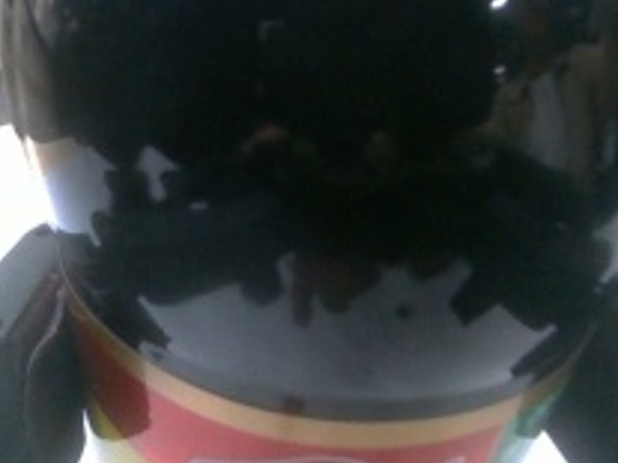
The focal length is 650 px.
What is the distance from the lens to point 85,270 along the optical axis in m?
0.06

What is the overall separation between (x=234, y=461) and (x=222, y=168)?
33 millimetres

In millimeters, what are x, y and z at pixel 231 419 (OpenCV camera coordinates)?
(-8, 18, 63)

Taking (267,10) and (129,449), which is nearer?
(267,10)

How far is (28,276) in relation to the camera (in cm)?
7.8

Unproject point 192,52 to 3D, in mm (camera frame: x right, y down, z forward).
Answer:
(-8, -13, 45)

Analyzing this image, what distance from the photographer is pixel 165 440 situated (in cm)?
6.8

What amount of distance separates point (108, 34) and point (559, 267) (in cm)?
4.0

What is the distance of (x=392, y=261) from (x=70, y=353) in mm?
50

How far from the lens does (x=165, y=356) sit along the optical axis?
0.200ft

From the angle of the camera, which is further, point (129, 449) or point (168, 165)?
point (129, 449)

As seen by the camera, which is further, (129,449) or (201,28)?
(129,449)

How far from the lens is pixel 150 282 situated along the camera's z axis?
56mm

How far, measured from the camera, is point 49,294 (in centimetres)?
7.8

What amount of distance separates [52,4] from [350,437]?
0.05 metres

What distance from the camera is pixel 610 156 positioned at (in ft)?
0.17

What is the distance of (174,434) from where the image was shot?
0.219 ft

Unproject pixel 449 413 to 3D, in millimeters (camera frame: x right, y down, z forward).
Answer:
(13, 17, 62)

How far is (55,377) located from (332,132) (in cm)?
5.1

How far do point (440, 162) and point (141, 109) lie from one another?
0.02 m

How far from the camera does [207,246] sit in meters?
0.05
